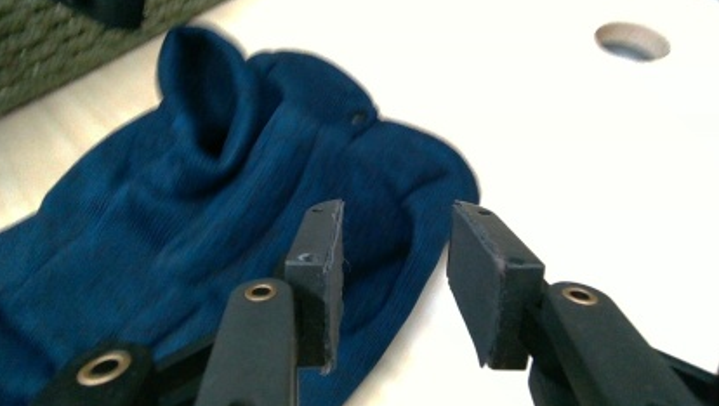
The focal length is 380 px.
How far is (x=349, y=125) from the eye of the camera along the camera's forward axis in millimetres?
201

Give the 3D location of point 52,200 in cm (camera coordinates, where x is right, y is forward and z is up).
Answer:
(-16.6, 20.2, 0.1)

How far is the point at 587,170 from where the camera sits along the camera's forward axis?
211mm

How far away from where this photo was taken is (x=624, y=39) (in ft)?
0.93

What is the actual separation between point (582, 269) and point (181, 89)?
0.21 meters

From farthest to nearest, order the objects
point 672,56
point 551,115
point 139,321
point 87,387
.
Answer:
point 672,56 > point 551,115 > point 139,321 > point 87,387

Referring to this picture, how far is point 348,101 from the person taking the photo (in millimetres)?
214

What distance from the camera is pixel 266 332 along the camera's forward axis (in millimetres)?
58

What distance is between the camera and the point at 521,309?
0.232 ft

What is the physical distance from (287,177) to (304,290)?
109 mm

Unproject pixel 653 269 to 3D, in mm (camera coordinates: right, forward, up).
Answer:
(140, 178, -32)

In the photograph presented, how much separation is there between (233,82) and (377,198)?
0.09 m

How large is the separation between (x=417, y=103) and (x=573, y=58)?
118 mm

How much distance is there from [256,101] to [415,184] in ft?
0.29

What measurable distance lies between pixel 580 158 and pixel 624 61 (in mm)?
98

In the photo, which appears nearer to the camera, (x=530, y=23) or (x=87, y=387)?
(x=87, y=387)

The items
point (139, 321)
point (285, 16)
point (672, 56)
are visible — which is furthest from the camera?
point (285, 16)

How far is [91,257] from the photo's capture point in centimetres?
18.0

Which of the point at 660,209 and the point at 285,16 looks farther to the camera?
the point at 285,16

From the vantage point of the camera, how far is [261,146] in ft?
0.58

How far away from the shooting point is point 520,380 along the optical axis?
0.16m

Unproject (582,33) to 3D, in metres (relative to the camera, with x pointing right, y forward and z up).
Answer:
(0.164, 0.276, 0.125)

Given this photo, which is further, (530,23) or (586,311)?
(530,23)
